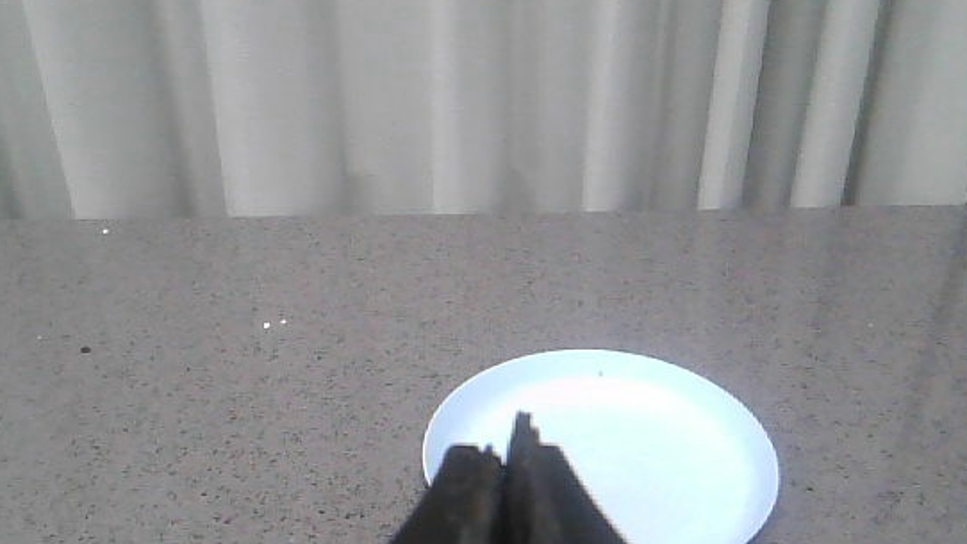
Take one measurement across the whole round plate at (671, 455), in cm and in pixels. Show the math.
Physical size ≈ 18.1 cm
Opposite edges: (463, 384), (768, 515)
Size in the image = √((768 − 463)² + (515 − 384)²) = 332 px
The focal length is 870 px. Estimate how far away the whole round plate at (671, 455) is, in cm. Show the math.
Distance from the camera = focal length × physical size / size in the image = 870 × 18.1 / 332 = 47.4 cm
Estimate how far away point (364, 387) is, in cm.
53.9
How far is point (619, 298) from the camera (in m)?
0.637
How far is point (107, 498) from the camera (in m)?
0.454
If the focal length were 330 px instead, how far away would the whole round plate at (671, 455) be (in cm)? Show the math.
Distance from the camera = focal length × physical size / size in the image = 330 × 18.1 / 332 = 18.0 cm
